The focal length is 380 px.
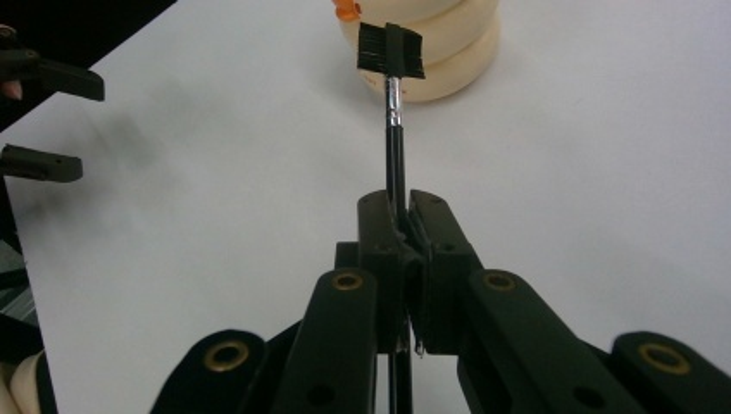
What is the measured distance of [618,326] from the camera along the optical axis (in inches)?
6.92

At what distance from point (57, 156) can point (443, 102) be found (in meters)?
0.261

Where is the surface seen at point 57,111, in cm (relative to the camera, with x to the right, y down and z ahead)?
(-33.0, -10.2, 40.0)

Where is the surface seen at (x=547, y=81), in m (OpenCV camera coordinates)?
(0.119, -0.081, 0.243)

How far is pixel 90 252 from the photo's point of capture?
0.297m

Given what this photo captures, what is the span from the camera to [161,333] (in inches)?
9.72

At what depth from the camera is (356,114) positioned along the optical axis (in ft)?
0.913

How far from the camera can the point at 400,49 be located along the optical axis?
128mm

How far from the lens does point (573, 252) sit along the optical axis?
0.640 feet

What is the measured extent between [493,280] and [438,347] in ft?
0.061

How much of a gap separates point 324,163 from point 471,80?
114 mm

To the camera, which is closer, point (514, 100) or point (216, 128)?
point (514, 100)

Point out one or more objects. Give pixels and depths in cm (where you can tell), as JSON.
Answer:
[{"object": "pot", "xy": [449, 52], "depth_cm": 22.4}, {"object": "brush", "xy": [393, 130]}]

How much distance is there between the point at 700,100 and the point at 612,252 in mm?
106

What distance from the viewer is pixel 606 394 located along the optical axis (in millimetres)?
46

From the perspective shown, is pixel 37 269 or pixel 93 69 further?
pixel 93 69

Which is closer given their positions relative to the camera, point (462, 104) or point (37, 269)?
point (462, 104)

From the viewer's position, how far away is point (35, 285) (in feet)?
0.974
